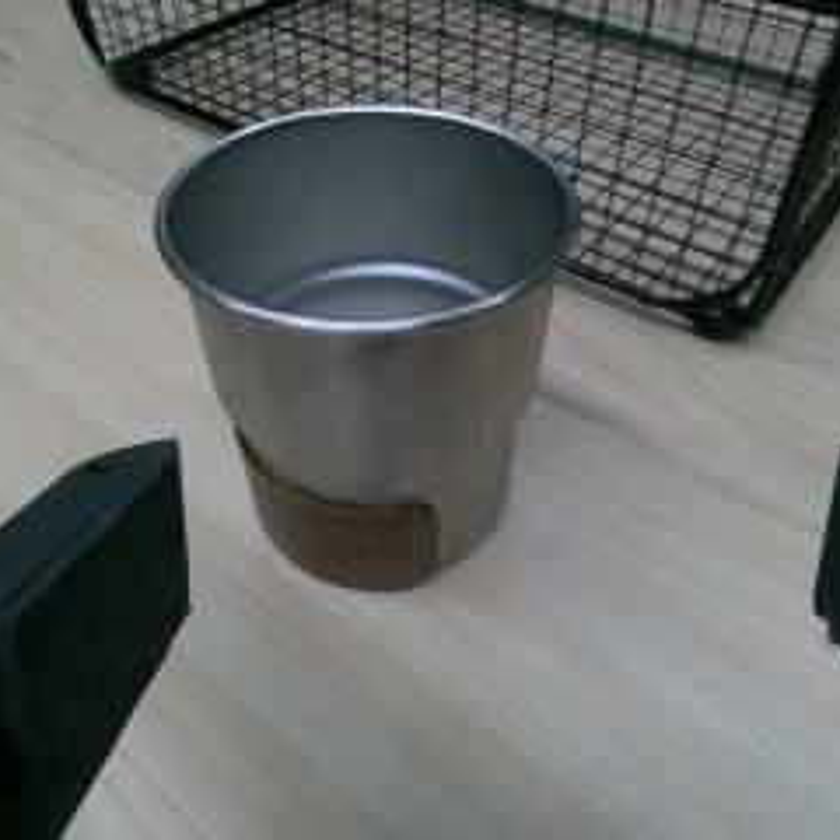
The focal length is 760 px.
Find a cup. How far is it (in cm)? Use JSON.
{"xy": [369, 330], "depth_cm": 11.8}
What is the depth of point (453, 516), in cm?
17.2
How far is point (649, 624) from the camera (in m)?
0.176
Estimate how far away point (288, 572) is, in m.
0.185
